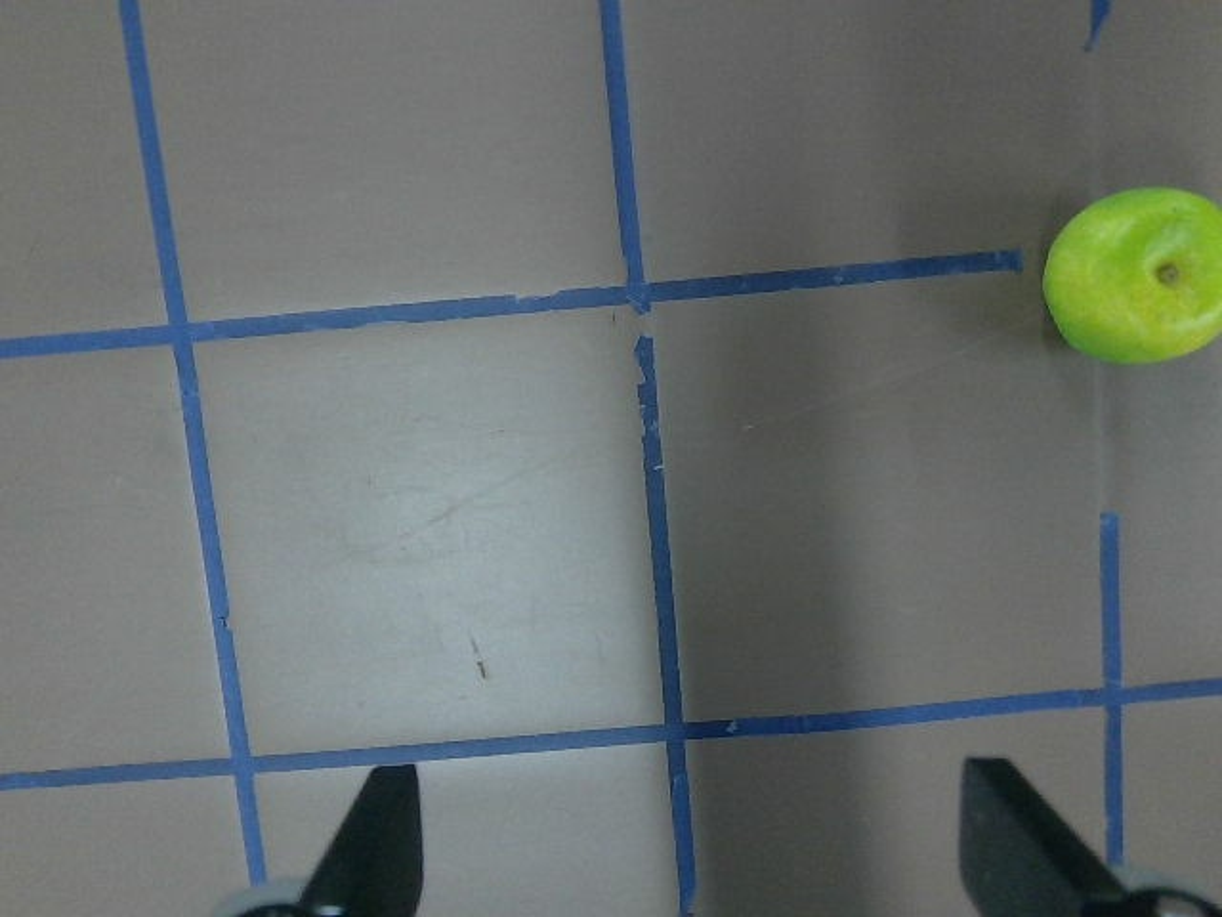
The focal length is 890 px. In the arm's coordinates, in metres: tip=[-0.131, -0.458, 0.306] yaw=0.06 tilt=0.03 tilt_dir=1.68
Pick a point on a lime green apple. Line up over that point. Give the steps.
Lime green apple: pixel (1135, 262)
Going straight down, the gripper lands at: (645, 520)
Offset right in the image ≈ 0.216 m
Offset up in the image ≈ 0.121 m
Image right, in the arm's axes = (cos(yaw), sin(yaw)) = (cos(0.06), sin(0.06)) = (0.998, 0.060)
Image up, in the arm's axes = (-sin(yaw), cos(yaw)) = (-0.060, 0.998)
Move = offset right × image right + offset up × image up = 0.216 × (0.998, 0.060) + 0.121 × (-0.060, 0.998) = (0.208, 0.134) m
Goal = tip + move = (-0.131, -0.458) + (0.208, 0.134) = (0.077, -0.324) m
Distance to move = √(0.208² + 0.134²) = 0.247 m
Lined up before moving (within 0.02 m)? 0.247 ≥ 0.02, so no
